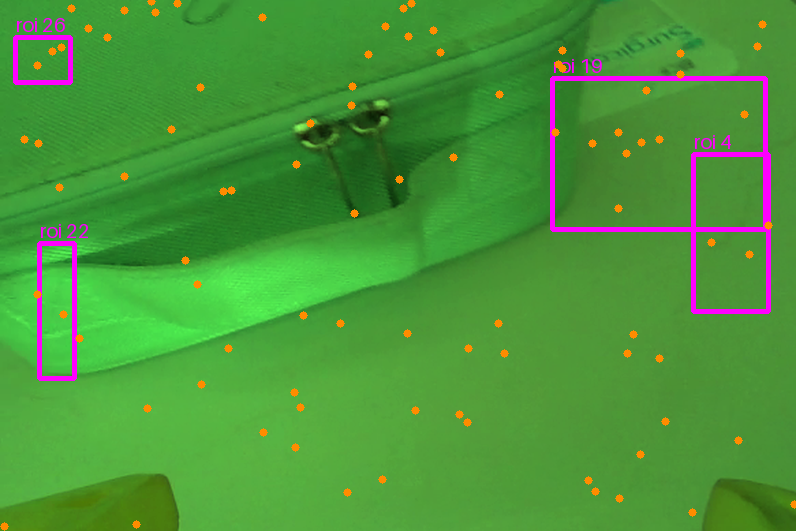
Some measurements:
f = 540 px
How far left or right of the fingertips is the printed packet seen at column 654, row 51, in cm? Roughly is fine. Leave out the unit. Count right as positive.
11
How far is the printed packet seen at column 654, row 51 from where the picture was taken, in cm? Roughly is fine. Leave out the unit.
28
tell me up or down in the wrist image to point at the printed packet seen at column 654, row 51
up
